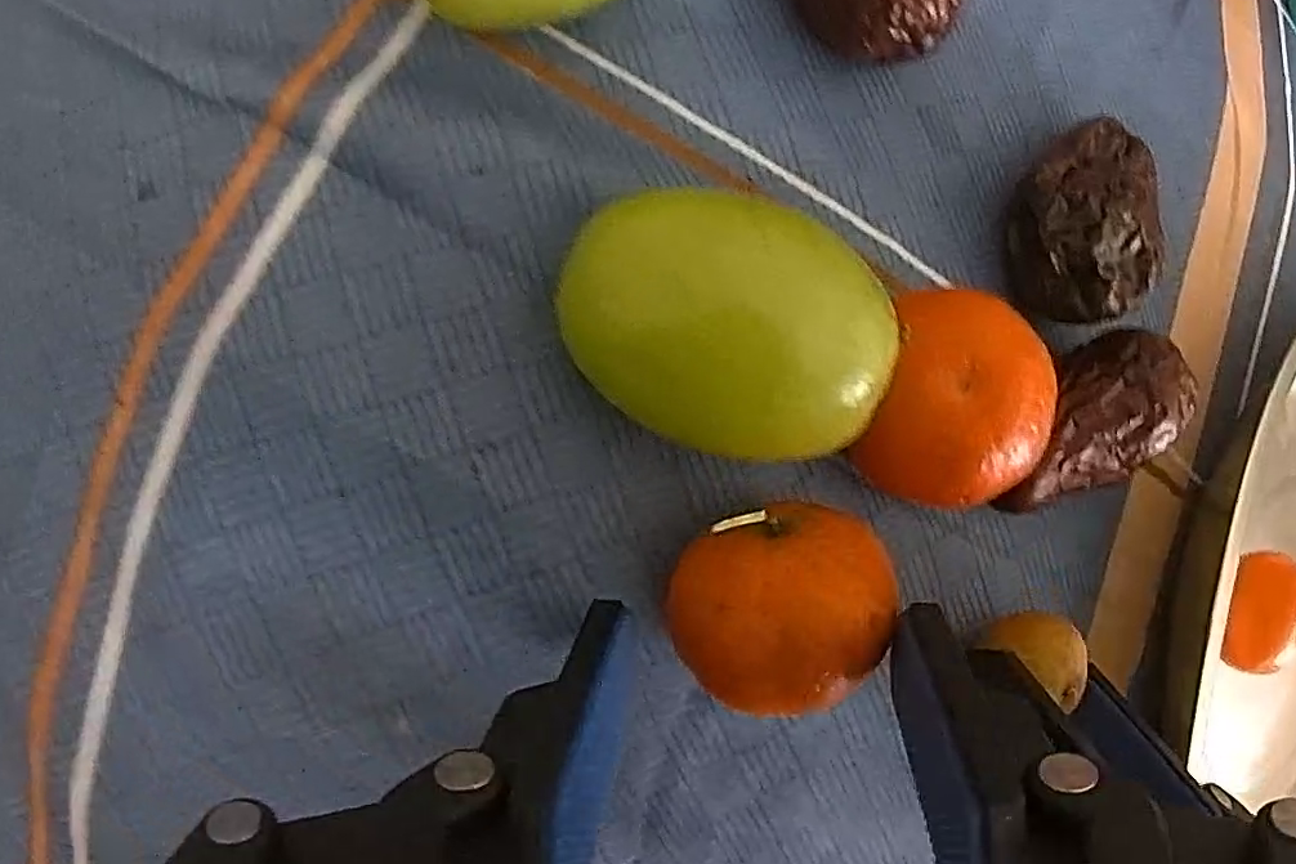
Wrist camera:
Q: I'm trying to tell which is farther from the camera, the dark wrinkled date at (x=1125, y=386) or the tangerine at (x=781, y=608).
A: The dark wrinkled date is the more distant one.
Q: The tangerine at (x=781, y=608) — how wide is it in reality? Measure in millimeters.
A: About 35 mm across.
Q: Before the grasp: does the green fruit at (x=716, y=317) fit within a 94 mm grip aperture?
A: Yes
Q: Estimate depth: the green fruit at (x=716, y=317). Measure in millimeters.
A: Approximately 105 mm.
